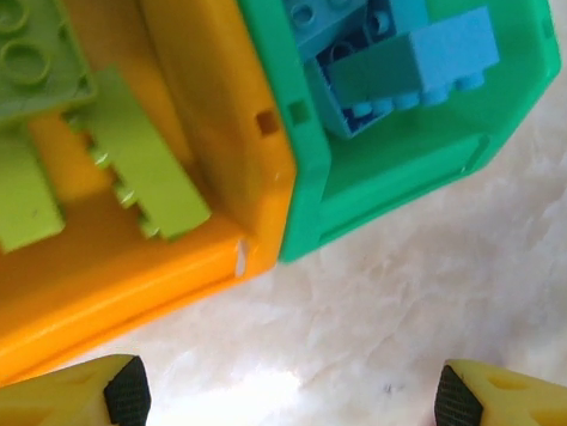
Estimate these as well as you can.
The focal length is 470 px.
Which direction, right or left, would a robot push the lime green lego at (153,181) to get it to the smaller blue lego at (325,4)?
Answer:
right
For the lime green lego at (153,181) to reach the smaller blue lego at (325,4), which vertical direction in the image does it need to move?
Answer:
up
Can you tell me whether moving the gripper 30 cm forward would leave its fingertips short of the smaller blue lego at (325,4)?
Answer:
no
